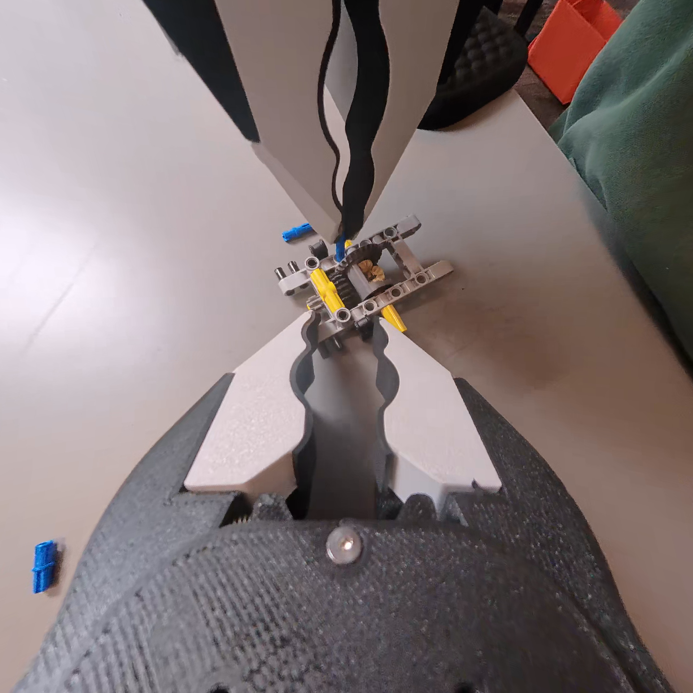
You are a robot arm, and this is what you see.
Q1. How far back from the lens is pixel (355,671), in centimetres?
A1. 3.8 centimetres

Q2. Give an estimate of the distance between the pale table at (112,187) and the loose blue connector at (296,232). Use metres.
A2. 0.108 metres

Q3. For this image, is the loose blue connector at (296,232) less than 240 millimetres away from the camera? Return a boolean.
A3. true

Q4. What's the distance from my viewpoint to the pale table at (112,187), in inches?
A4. 6.6 inches

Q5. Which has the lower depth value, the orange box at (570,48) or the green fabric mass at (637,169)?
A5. the green fabric mass

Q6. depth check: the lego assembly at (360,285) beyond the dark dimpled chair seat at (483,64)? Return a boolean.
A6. false

